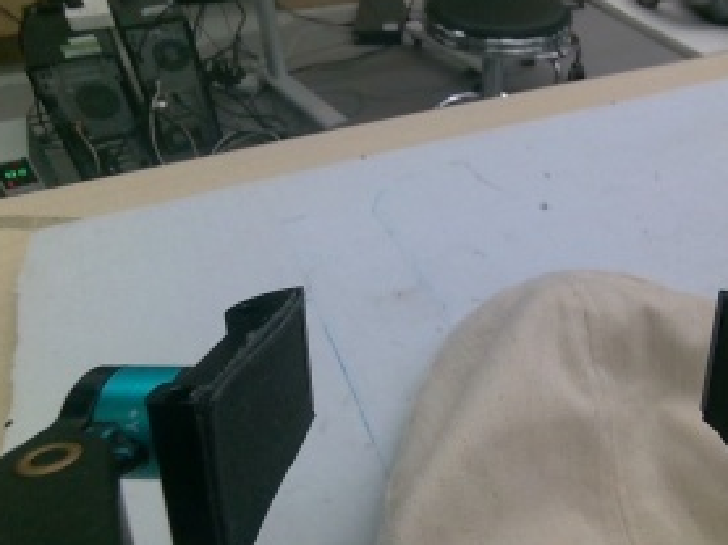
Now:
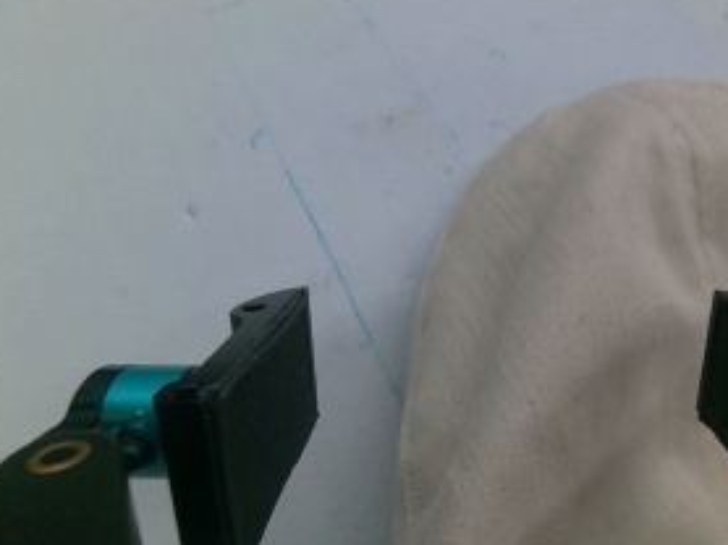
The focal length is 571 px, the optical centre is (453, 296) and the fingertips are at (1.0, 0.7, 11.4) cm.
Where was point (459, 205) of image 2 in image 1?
[442, 348]
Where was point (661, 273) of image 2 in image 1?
[561, 381]
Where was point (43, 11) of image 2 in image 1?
[168, 220]
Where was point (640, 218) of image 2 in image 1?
[548, 347]
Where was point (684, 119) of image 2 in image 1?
[582, 290]
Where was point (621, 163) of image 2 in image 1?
[538, 314]
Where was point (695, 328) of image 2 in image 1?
[586, 419]
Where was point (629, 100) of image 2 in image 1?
[552, 280]
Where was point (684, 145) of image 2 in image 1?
[579, 305]
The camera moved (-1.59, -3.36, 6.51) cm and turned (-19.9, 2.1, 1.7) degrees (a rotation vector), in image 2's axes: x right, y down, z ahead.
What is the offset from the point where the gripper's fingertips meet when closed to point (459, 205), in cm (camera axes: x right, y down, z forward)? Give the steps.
In image 1: (442, 348)
Lens distortion: small
Without the rotation = (442, 348) rotated by (19.9, -2.1, -1.7) degrees = (419, 147)
Parallax in y = 147 − 205 = -58 px
Pixels from centre = 147 − 296 = -149 px
Depth = (focal length × move down − pixels from centre × move ahead) ÷ parallax = (571 × (-3.36) − (-149) × 6.51) ÷ (-58) = (-1918.56 − (-969.99)) ÷ (-58) = -948.57 ÷ (-58) = 16.4 cm
Right of the camera = (x − centre x) × depth ÷ focal length = (459 − 453) × 16.4 ÷ 571 = 0.2 cm
Down from the camera = (y − centre y) × depth ÷ focal length = (205 − 296) × 16.4 ÷ 571 = -2.6 cm
From the fingertips = (right, down, depth) − fingertips = (0.2, -2.6, 16.4) − (1.0, 0.7, 11.4) = (-0.8, -3.3, 5.0) cm
Between the fingers? no
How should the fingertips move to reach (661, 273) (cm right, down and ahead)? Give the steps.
In image 1: (561, 381)
Lens distortion: small
Without the rotation = (561, 381) rotated by (19.9, -2.1, -1.7) degrees = (540, 178)
Parallax in x = 540 − 661 = -121 px
Pixels from centre = 540 − 453 = 87 px
Depth = (focal length × move right − pixels from centre × move ahead) ÷ parallax = (571 × (-1.59) − 87 × 6.51) ÷ (-121) = (-907.89 − 566.37) ÷ (-121) = -1474.26 ÷ (-121) = 12.2 cm
Right of the camera = (x − centre x) × depth ÷ focal length = (661 − 453) × 12.2 ÷ 571 = 4.4 cm
Down from the camera = (y − centre y) × depth ÷ focal length = (273 − 296) × 12.2 ÷ 571 = -0.5 cm
From the fingertips = (right, down, depth) − fingertips = (4.4, -0.5, 12.2) − (1.0, 0.7, 11.4) = (3.4, -1.2, 0.8) cm
Between the fingers? maybe
